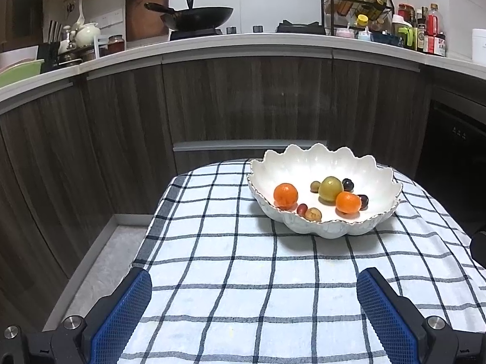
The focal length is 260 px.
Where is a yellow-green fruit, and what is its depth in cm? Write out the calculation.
Position in the image: (331, 185)
Edge pixels: (322, 200), (338, 178)
Apparent span = sqrt((338 - 322)**2 + (200 - 178)**2) = 27 px
Physical span ~ 4.9 cm
Distance = focal length * physical span / apparent span = 260 * 4.9 / 27 = 47.2 cm
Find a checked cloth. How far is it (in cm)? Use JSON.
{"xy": [253, 348], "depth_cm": 24.1}
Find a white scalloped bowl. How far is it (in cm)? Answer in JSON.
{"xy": [299, 167], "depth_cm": 54.6}
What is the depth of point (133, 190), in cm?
103.4
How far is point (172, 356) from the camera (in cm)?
23.0
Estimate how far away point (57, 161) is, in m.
0.70
